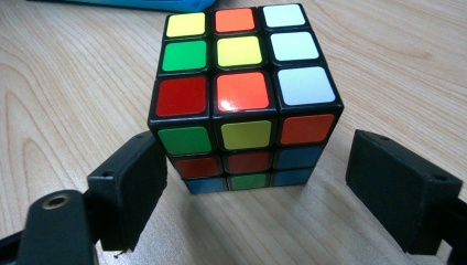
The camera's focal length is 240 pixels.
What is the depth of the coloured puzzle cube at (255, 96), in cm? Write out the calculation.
True size: about 4.8 cm
Edge pixels: (149, 106), (336, 90)
Size in pixels = sqrt((336 - 149)^2 + (106 - 90)^2) = 188 px
Distance from the camera = focal length * true size / size in pixels = 240 * 4.8 / 188 = 6.1 cm
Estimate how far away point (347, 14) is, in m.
0.185
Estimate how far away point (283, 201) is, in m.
0.108
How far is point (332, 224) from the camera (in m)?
0.101
